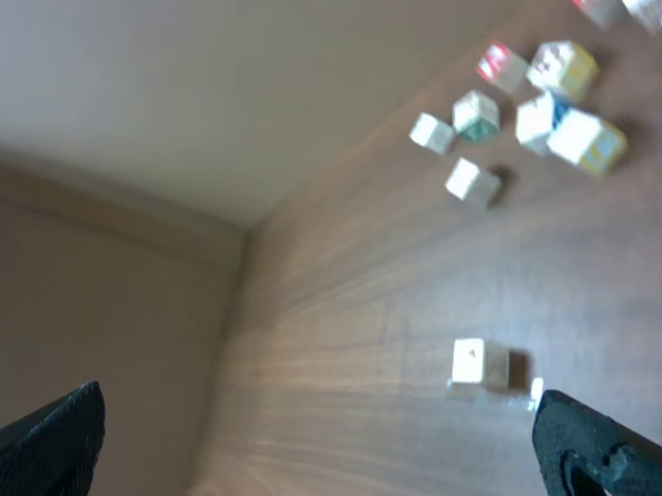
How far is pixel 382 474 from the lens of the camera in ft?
1.382

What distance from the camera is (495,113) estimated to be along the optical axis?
433 mm

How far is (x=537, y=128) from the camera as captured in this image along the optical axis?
1.147ft

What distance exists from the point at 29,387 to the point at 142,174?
466mm

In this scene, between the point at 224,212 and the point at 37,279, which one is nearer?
the point at 37,279

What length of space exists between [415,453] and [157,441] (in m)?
0.715

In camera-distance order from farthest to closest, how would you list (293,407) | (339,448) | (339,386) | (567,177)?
(293,407) > (339,386) > (339,448) > (567,177)

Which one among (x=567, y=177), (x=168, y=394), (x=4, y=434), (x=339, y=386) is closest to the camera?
(x=4, y=434)

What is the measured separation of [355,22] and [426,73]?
0.115 m

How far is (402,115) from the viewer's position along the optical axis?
0.610 metres

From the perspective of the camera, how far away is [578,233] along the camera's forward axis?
1.062ft

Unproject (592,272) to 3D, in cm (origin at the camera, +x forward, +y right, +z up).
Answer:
(30.5, 17.7, -1.6)

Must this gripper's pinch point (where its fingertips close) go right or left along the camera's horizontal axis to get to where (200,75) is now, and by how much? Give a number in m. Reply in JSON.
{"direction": "left", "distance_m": 0.182}

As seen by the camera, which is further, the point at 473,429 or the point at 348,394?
the point at 348,394

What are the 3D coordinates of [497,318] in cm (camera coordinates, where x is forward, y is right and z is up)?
(36.2, 13.3, -5.7)

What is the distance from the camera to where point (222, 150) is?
2.620 feet

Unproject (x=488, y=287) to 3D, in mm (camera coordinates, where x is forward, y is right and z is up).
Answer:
(380, 133, -33)

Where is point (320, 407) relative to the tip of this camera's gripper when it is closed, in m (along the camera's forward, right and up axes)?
(0.460, -0.011, -0.163)

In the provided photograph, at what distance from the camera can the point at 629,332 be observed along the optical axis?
0.896 ft

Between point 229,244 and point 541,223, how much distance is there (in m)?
0.836

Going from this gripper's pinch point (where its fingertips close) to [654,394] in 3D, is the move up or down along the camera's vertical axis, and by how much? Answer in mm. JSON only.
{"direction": "down", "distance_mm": 47}

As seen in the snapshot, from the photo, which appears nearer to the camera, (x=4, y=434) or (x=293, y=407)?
(x=4, y=434)

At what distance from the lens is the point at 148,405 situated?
0.921 m

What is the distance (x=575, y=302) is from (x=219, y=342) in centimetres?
85.0

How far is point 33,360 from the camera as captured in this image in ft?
2.745

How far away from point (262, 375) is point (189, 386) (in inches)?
12.16

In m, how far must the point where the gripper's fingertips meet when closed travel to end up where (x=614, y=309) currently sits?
0.263
